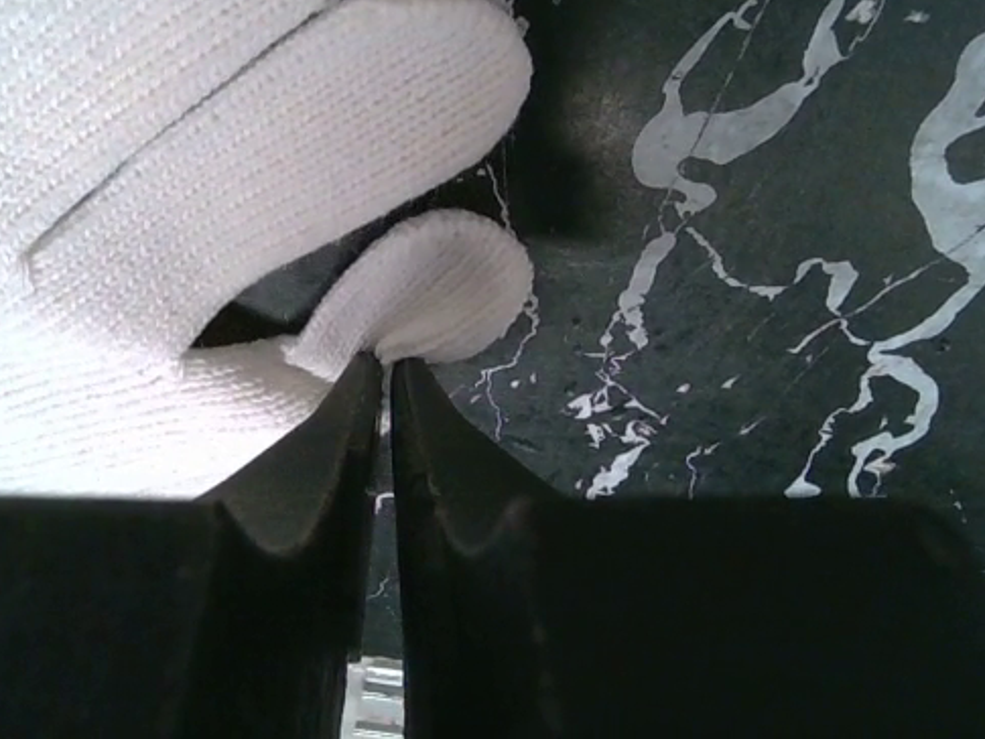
[request] am I lined up on the white glove to within 1 cm
(Y/N)
[reply] N.
